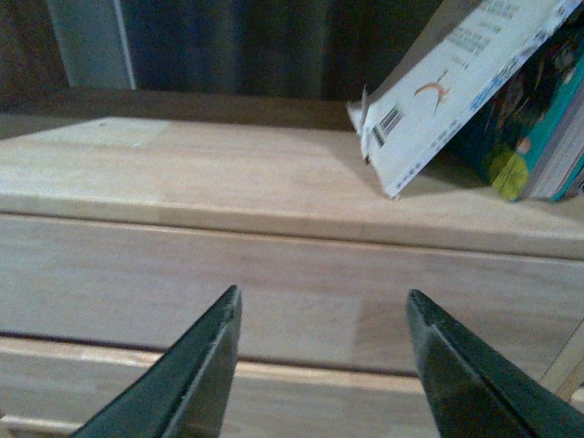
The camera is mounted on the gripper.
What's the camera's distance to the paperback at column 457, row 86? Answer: 23.7 centimeters
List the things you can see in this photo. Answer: I can see a wooden shelf, a leaning white book, some darker books beside it and two dark gripper fingers.
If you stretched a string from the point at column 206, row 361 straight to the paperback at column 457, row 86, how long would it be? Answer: 23.9 centimeters
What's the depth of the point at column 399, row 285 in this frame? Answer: 26.0 centimeters
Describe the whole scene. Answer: A pale wooden shelf unit fills most of the view, with a dark area behind it. On the right side of the shelf, a book with a white cover leans at an angle against other books with dark and teal colours. Two dark gripper fingers reach in from the bottom of the picture.
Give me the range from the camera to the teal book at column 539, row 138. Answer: 24.2 centimeters
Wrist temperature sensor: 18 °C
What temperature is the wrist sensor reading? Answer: The wrist sensor is reading 18 °C.
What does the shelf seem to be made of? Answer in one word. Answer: Wood
